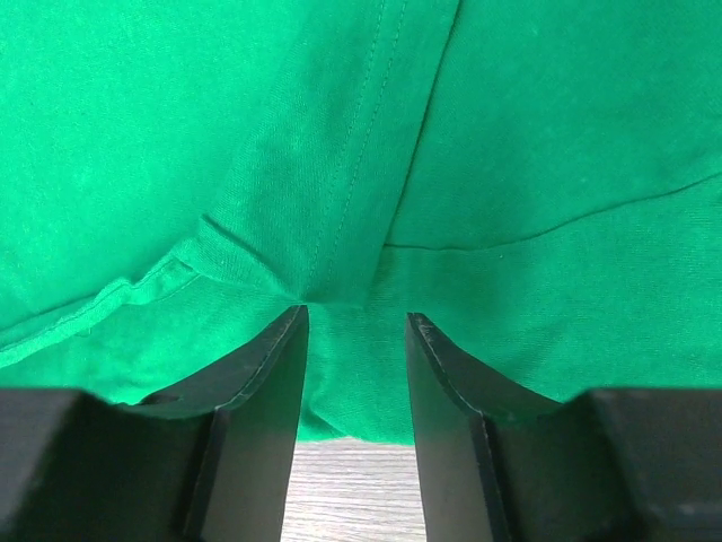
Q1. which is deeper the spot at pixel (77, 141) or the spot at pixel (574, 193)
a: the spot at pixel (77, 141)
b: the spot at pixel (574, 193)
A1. a

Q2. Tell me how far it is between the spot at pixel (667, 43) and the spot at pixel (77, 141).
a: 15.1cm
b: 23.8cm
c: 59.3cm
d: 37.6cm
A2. b

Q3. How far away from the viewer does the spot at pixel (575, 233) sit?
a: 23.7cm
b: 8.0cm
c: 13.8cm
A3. c

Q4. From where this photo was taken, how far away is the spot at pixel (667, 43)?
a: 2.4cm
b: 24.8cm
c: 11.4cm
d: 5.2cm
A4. c

